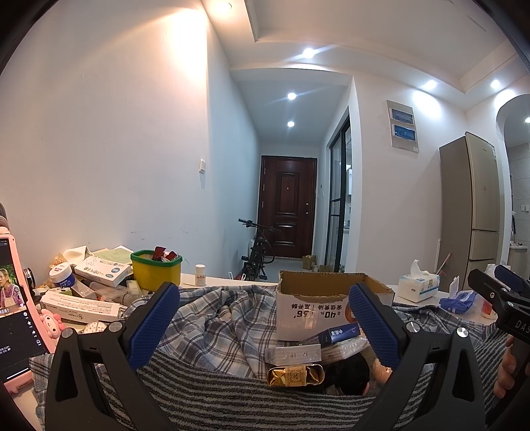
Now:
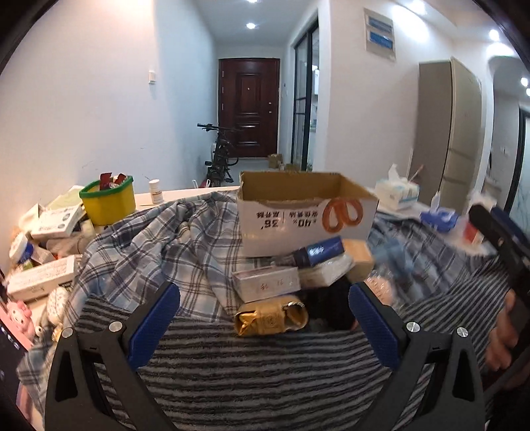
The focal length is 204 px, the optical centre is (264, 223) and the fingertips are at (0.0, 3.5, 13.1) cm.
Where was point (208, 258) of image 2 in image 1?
[246, 336]
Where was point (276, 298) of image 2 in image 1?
[301, 364]
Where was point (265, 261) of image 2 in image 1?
[294, 345]
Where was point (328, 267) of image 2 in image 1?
[346, 345]
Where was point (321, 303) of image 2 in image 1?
[338, 374]
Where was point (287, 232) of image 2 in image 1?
[315, 321]
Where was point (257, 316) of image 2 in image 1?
[285, 372]
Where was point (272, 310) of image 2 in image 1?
[297, 368]
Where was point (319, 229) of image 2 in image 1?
[342, 319]
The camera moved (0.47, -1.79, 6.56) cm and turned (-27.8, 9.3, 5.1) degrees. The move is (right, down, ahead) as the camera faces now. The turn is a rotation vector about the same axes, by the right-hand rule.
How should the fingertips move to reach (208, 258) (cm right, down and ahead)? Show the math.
Match in image 1: (246, 336)
Lens distortion: too large to triangulate
Depth by eye ≈ 27.5 cm
Right of the camera ≈ -7.8 cm
Down from the camera ≈ 4.9 cm
From the fingertips = (right, down, depth) - fingertips = (-7.8, 4.9, 27.5) - (0.0, 3.5, 13.1) = (-7.8, 1.4, 14.4) cm
Between the fingers? no
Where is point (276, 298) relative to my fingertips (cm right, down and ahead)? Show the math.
Match in image 1: (301, 364)
Lens distortion: too large to triangulate
Depth by eye ≈ 16.8 cm
Right of the camera ≈ 1.0 cm
Down from the camera ≈ 6.4 cm
From the fingertips = (right, down, depth) - fingertips = (1.0, 6.4, 16.8) - (0.0, 3.5, 13.1) = (1.0, 2.9, 3.7) cm
Between the fingers? no
